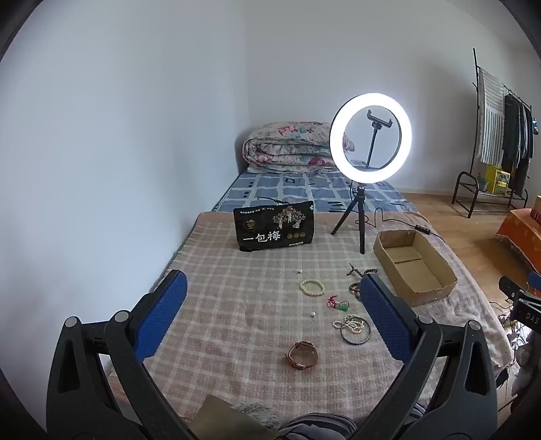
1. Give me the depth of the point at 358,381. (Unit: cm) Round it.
26
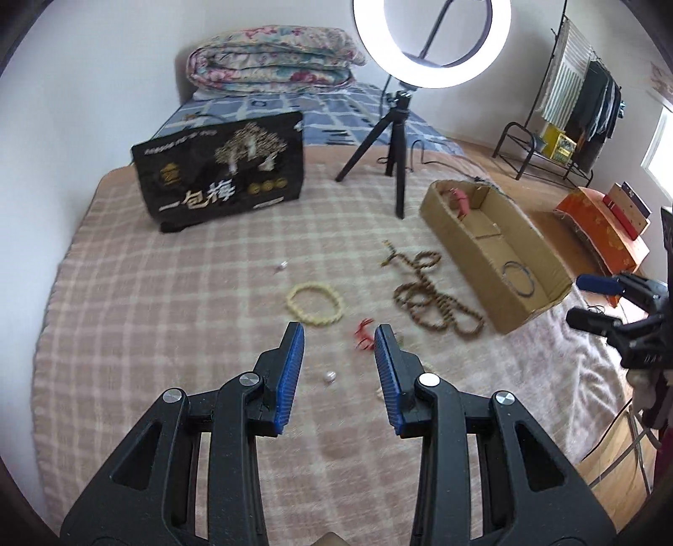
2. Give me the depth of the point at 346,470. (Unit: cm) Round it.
18
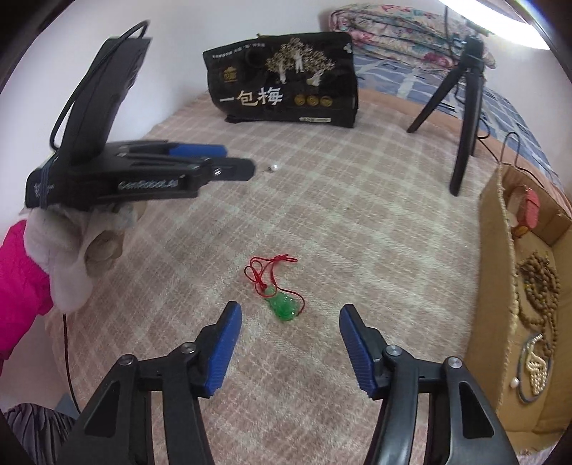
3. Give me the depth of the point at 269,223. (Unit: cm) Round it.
20
